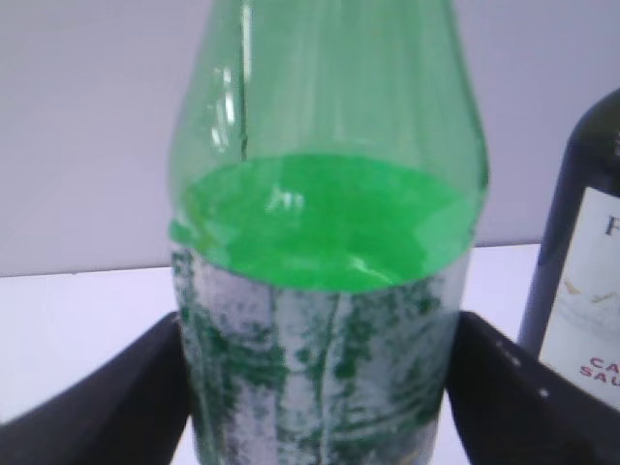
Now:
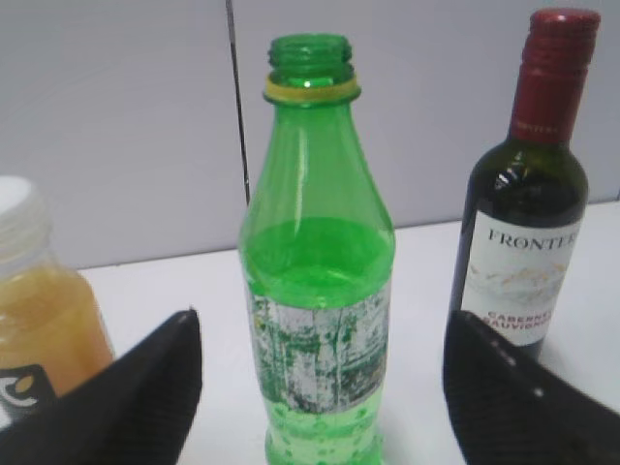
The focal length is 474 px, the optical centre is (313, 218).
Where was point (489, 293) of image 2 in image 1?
[596, 326]
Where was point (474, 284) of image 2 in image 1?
[569, 312]
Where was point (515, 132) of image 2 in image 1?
out of view
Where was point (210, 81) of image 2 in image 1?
[201, 40]
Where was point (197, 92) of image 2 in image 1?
[183, 53]
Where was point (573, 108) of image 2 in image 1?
out of view
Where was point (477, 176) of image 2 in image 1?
[585, 136]
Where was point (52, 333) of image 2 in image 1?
out of view
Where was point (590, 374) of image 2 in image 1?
out of view
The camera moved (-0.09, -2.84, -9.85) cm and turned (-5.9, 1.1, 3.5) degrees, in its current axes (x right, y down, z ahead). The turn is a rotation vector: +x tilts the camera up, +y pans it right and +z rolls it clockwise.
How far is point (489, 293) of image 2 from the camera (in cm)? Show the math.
Match in image 1: (596, 326)
Lens distortion: small
Corrected for the turn = (596, 326) rotated by (5.9, -1.1, -3.5) degrees = (584, 258)
Shift in x = 584 - 489 = 95 px
Pixels from centre = 584 - 313 = 271 px
Depth = (focal length * move right - pixels from centre * move ahead) / shift = (474 * (-0.09) - 271 * (-9.85)) / 95 = (-42.66 - (-2669.35)) / 95 = 2626.69 / 95 = 27.6 cm
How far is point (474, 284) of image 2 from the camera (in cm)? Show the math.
Match in image 1: (569, 312)
Lens distortion: small
Corrected for the turn = (569, 312) rotated by (5.9, -1.1, -3.5) degrees = (558, 246)
Shift in x = 558 - 474 = 84 px
Pixels from centre = 558 - 313 = 245 px
Depth = (focal length * move right - pixels from centre * move ahead) / shift = (474 * (-0.09) - 245 * (-9.85)) / 84 = (-42.66 - (-2413.25)) / 84 = 2370.59 / 84 = 28.2 cm
